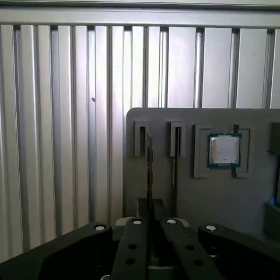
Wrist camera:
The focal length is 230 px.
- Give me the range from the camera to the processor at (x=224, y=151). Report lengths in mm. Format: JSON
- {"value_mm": 246}
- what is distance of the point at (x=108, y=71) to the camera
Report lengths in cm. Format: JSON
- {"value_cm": 25.0}
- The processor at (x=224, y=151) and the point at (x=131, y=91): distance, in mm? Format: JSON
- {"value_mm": 118}
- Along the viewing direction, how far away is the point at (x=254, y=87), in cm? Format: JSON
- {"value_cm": 26.0}
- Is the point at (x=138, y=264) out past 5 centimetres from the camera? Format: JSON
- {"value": true}
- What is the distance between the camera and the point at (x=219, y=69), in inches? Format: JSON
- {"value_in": 10.1}
